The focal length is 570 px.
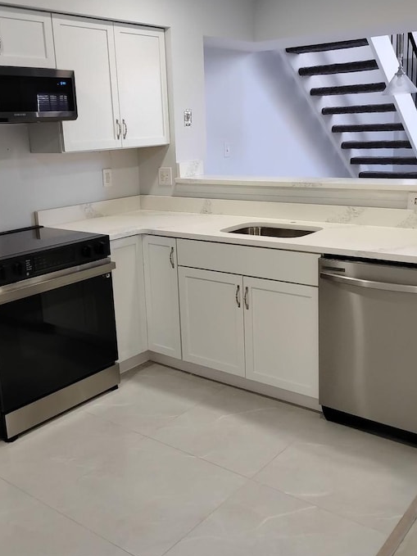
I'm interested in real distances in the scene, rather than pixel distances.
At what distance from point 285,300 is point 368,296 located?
446 mm

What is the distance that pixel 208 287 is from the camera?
3180mm

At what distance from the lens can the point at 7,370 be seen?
8.86 ft

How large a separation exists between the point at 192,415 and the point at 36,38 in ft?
7.03

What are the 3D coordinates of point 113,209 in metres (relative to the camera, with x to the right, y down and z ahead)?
(-0.66, -0.48, 3.93)

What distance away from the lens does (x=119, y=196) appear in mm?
4004

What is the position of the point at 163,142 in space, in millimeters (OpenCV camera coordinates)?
(-304, -911, 3830)

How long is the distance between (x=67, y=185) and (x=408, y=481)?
2.53m

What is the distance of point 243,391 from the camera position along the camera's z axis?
3.25 metres

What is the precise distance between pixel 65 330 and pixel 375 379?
1.54 m

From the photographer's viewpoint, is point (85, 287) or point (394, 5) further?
point (394, 5)

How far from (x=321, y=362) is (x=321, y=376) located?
72mm

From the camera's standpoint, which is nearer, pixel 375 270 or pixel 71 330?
pixel 375 270

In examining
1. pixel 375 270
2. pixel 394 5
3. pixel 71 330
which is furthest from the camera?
pixel 394 5

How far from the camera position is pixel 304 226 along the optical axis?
3.26 m

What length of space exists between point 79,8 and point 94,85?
418mm

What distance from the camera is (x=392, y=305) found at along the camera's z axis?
2504 mm

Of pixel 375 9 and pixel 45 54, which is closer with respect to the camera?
pixel 45 54

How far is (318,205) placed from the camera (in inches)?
130

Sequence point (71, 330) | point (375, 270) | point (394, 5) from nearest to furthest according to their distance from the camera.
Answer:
point (375, 270) → point (71, 330) → point (394, 5)

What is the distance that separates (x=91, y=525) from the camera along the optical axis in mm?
2184

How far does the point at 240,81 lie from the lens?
4.96 m

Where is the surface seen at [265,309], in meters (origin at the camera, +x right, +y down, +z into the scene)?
(0.29, 0.16, 2.96)
